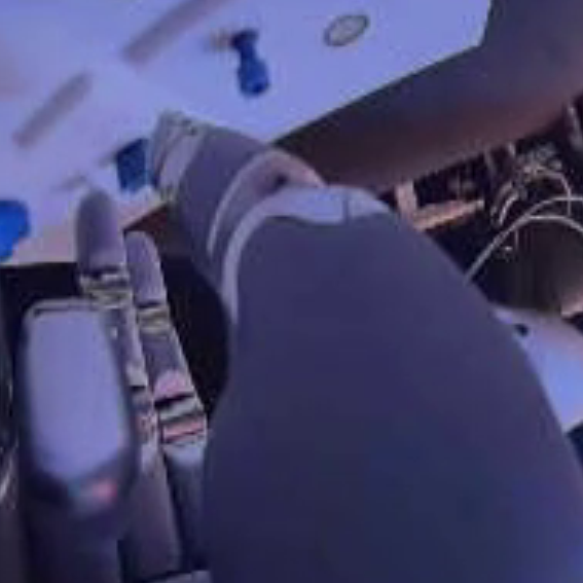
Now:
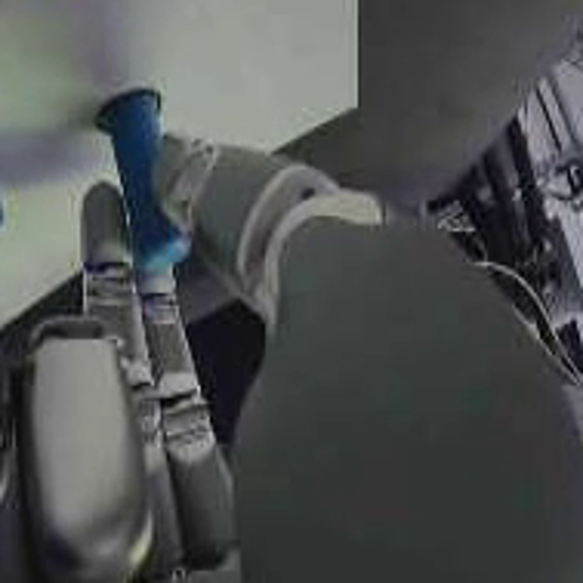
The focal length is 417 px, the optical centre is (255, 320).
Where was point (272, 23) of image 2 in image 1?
out of view
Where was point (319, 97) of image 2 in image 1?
[458, 33]
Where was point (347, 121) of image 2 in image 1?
[468, 57]
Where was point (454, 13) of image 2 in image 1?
out of view
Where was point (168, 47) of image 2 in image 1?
out of view
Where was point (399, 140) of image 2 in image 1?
[508, 75]
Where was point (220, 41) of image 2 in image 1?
out of view
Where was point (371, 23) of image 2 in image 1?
out of view
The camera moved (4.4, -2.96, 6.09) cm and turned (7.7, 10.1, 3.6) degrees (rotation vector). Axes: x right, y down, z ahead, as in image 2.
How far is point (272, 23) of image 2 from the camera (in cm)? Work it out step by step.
In image 1: out of view, so can't triangulate
Estimated depth ≈ 12.6 cm
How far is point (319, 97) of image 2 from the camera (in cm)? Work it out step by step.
In image 1: (458, 33)
Lens distortion: too large to triangulate
Estimated depth ≈ 18.8 cm
